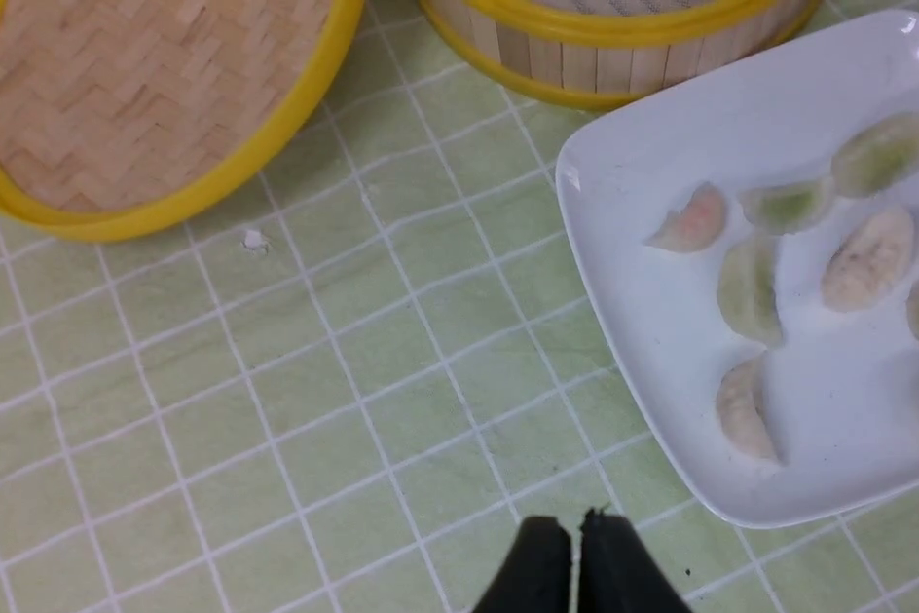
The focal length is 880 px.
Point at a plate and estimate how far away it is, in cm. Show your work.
Pixel: (748, 128)
Edge pixels: (741, 62), (905, 487)
Span in pixels = √((905 - 741)² + (487 - 62)²) = 456 px
Physical span ≈ 23.7 cm
Distance from the camera = focal length × physical span / span in pixels = 880 × 23.7 / 456 = 45.7 cm
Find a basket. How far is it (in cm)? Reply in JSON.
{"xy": [128, 103], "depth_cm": 48.5}
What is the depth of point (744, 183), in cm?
47.0
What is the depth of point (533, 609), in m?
0.089
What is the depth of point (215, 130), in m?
0.447
